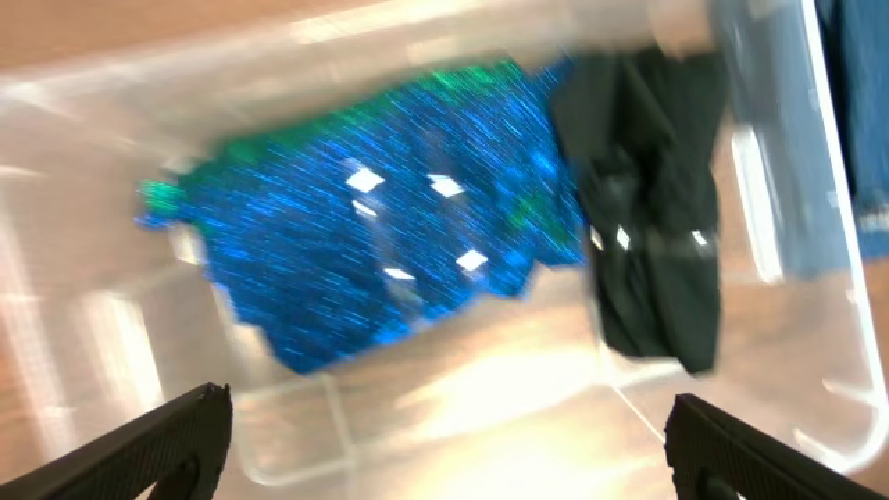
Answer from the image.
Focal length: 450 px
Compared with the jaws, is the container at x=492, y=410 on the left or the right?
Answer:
right
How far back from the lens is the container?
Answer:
34.9 cm
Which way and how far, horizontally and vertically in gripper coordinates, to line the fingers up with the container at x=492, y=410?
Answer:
right: 3.5 cm, down: 19.1 cm
